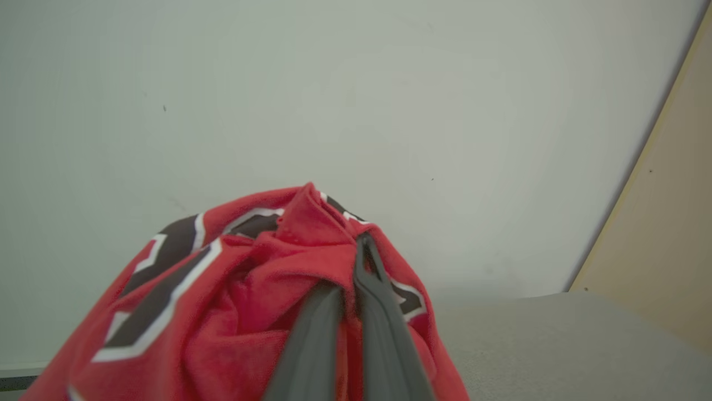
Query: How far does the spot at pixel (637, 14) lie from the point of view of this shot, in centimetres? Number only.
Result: 55.4
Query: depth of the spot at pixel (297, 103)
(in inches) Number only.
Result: 18.6
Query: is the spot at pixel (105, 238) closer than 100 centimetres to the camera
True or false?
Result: True.
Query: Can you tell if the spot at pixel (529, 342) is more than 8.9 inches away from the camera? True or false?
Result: True.
